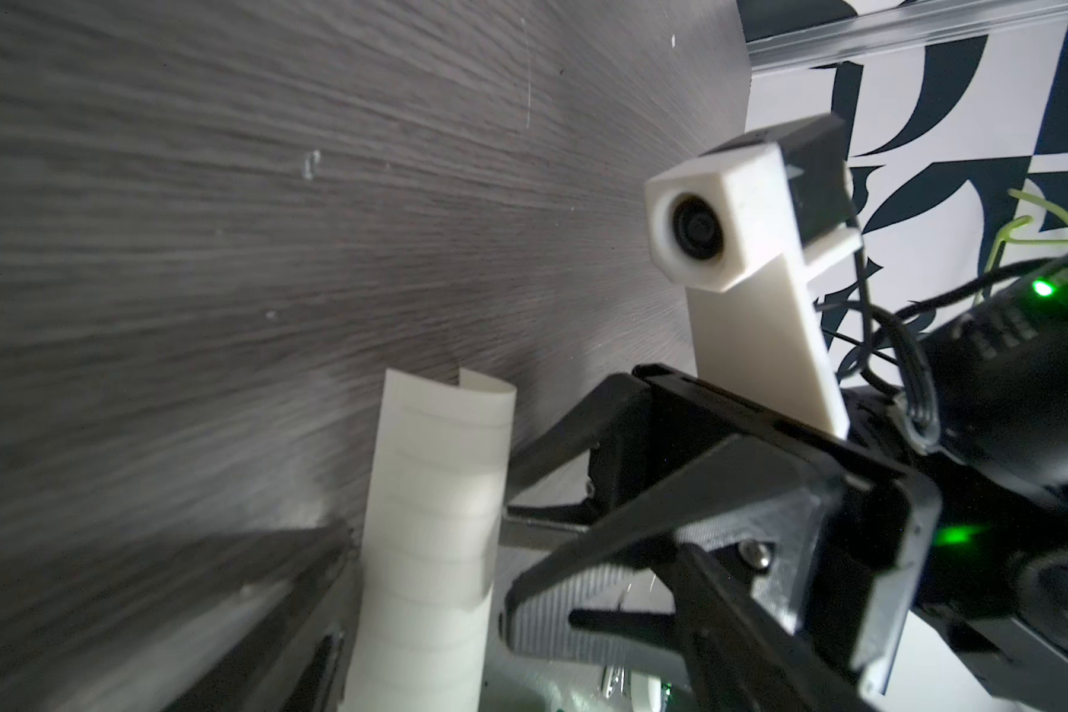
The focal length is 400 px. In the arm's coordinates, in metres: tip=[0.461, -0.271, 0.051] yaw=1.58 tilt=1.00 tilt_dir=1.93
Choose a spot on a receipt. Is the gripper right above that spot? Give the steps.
Receipt: at (432, 543)
Spot straight below the gripper: (509, 567)
Gap right in the picture ≈ -0.009 m
Gap up in the picture ≈ 0.005 m
Picture right, in the arm's axes = (cos(yaw), sin(yaw)) = (cos(1.58), sin(1.58)) = (-0.009, 1.000)
Picture up, in the arm's axes = (-sin(yaw), cos(yaw)) = (-1.000, -0.009)
Move = gap right · picture right + gap up · picture up = -0.009 · (-0.009, 1.000) + 0.005 · (-1.000, -0.009) = (-0.005, -0.009) m
Goal = tip + move = (0.461, -0.271) + (-0.005, -0.009) = (0.456, -0.280) m
Length of the move = √((-0.005)² + (-0.009)²) = 0.010 m
Lined up (within 0.02 m)? 0.010 < 0.02, so yes
